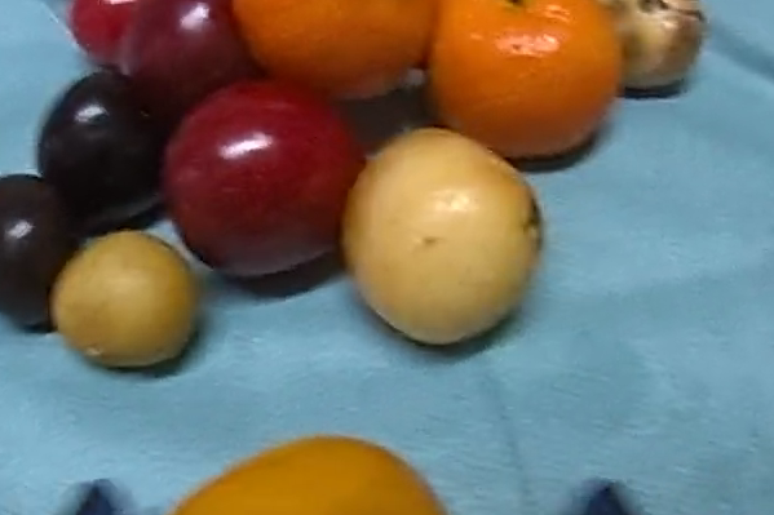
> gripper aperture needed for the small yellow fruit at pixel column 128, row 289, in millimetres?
About 27 millimetres.
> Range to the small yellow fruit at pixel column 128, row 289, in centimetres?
Roughly 13.6 centimetres from the viewpoint.
